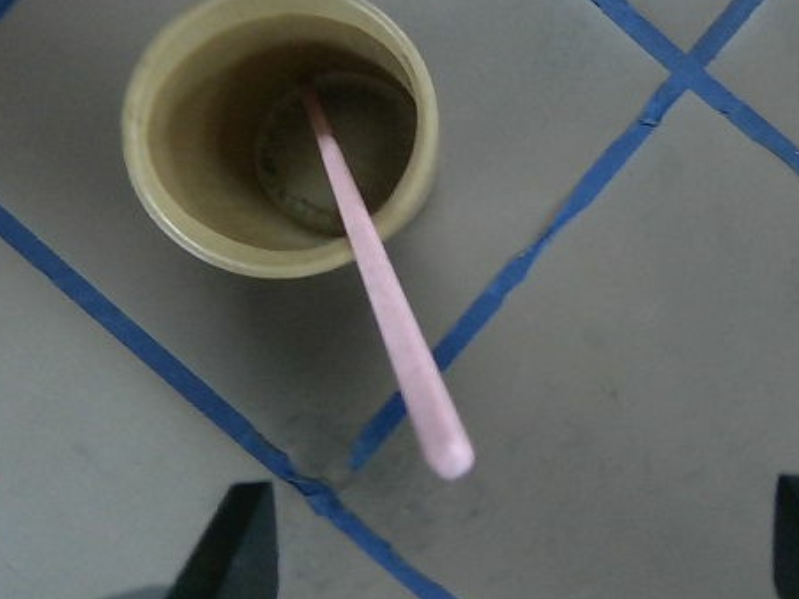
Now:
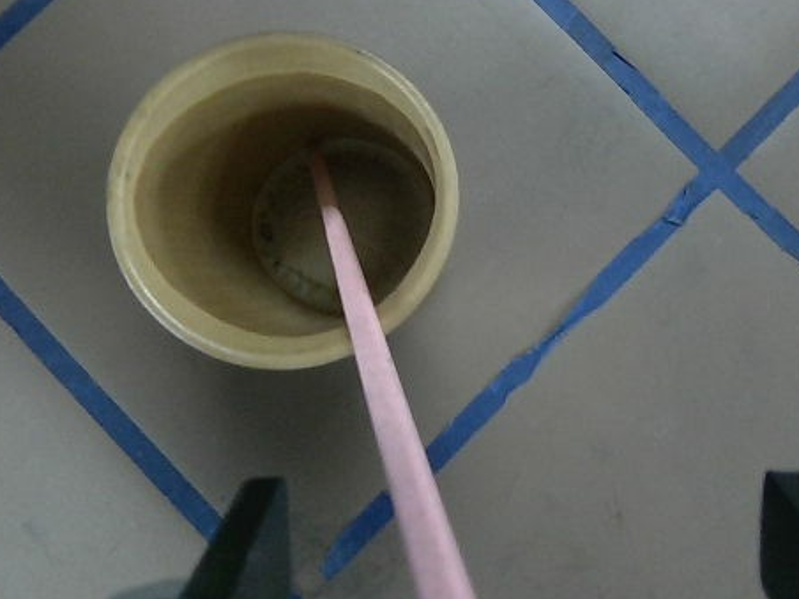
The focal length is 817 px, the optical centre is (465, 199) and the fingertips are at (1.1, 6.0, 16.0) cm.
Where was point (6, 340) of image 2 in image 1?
[39, 285]
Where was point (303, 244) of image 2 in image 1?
[303, 174]
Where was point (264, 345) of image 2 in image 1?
[276, 259]
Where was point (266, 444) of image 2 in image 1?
[286, 353]
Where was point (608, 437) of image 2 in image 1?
[600, 325]
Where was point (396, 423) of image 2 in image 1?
[394, 306]
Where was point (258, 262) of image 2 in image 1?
[265, 193]
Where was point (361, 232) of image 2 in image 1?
[355, 156]
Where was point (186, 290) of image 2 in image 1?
[202, 218]
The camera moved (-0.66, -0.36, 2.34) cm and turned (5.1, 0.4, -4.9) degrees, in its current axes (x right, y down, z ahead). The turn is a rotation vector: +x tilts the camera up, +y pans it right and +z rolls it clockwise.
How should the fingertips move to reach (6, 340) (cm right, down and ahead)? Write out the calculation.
In image 1: (39, 285)
Lens distortion: small
With the camera's turn undone = (39, 285) rotated by (-5.1, -0.4, 4.9) degrees = (18, 322)
Shift in y = 322 - 340 = -18 px
Pixels from centre = 322 - 199 = 123 px
Depth = (focal length * move down - pixels from centre * move ahead) / shift = (817 * (-0.36) - 123 * 2.34) / (-18) = (-294.12 - 287.82) / (-18) = -581.94 / (-18) = 32.3 cm
Right of the camera = (x - centre x) * depth / focal length = (6 - 465) * 32.3 / 817 = -18.1 cm
Down from the camera = (y - centre y) * depth / focal length = (340 - 199) * 32.3 / 817 = 5.6 cm
Offset = (right, down, depth) - fingertips = (-18.1, 5.6, 32.3) - (1.1, 6.0, 16.0) = (-19.2, -0.4, 16.3) cm
Between the fingers? no
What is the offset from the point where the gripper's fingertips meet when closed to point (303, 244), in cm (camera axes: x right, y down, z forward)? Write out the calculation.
In image 1: (303, 174)
Lens distortion: small, but there's too little parallax to triangulate reliably
Estimated depth: about 31.1 cm
Right of the camera = (x - centre x) * depth / focal length = (303 - 465) * 31.1 / 817 = -6.2 cm
Down from the camera = (y - centre y) * depth / focal length = (244 - 199) * 31.1 / 817 = 1.7 cm
Offset = (right, down, depth) - fingertips = (-6.2, 1.7, 31.1) - (1.1, 6.0, 16.0) = (-7.3, -4.3, 15.1) cm
Between the fingers? no
